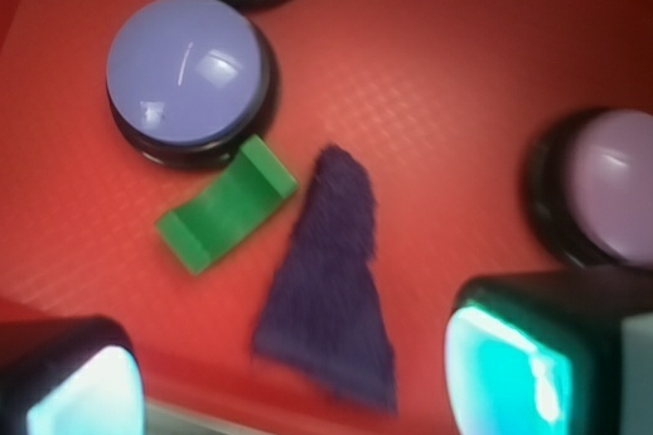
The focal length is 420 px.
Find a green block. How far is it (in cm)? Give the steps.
Position in the image: (209, 225)
Opposite edges: (175, 252), (279, 160)
Size in pixels = sqrt((279 - 175)^2 + (252 - 160)^2) = 139 px
Real size ≈ 6.0 cm
Distance = focal length * real size / size in pixels = 420 * 6.0 / 139 = 18.1 cm
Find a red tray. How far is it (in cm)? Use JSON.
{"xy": [462, 19], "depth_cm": 22.8}
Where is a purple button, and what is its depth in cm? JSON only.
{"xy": [629, 174], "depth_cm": 18.5}
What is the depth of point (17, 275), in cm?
20.0
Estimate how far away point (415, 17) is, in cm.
22.7
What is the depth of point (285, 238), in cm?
20.8
